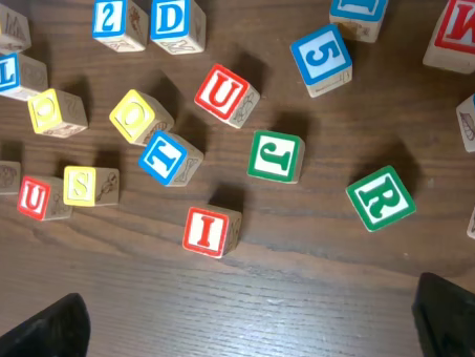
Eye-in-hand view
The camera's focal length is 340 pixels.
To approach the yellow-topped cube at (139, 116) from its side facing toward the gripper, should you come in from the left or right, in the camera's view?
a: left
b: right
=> b
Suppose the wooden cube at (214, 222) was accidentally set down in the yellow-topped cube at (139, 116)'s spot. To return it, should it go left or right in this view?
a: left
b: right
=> b
